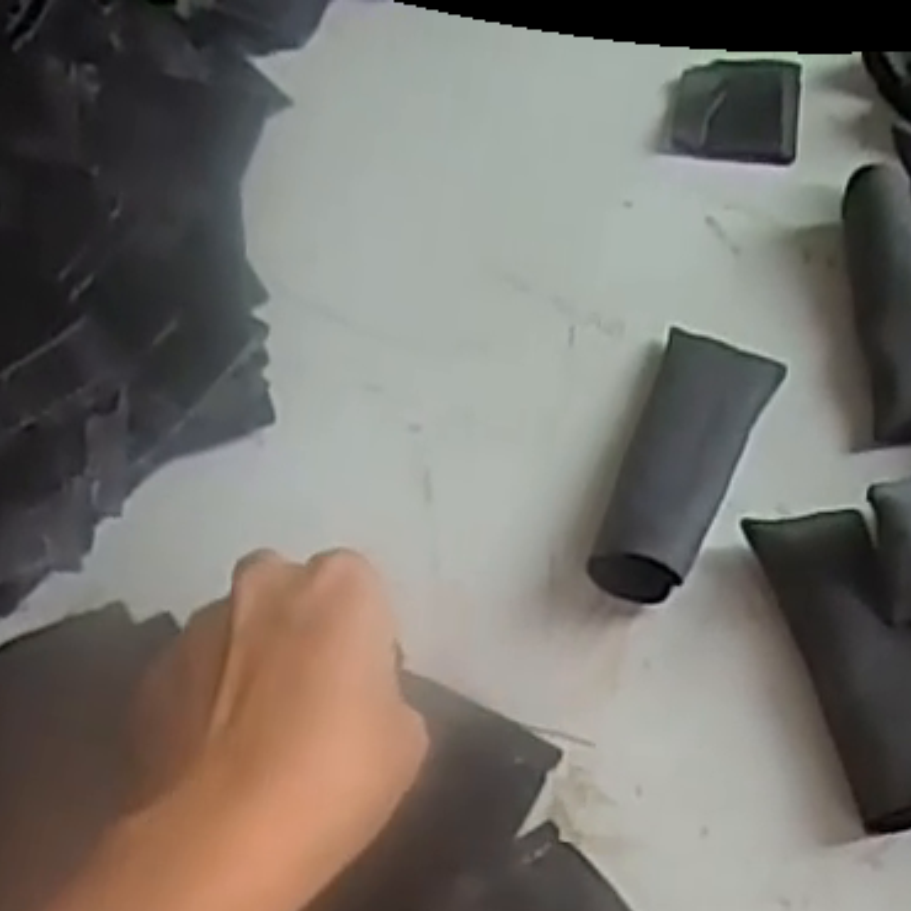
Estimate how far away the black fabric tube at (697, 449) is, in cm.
48.3
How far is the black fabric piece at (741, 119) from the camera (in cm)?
58.8
